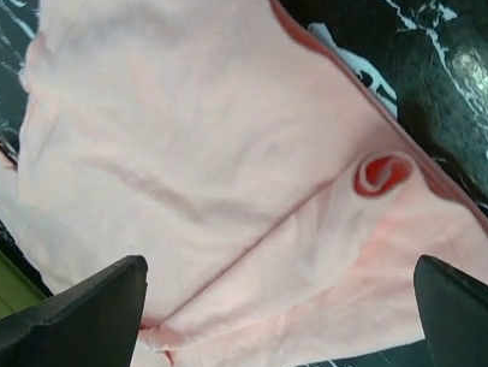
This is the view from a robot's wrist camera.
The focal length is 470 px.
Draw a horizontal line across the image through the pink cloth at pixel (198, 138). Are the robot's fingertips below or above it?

Below.

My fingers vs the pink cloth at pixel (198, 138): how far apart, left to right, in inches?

1.9 in left.

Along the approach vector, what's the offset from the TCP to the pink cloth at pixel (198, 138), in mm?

125 mm.

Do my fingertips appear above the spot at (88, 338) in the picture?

Yes.

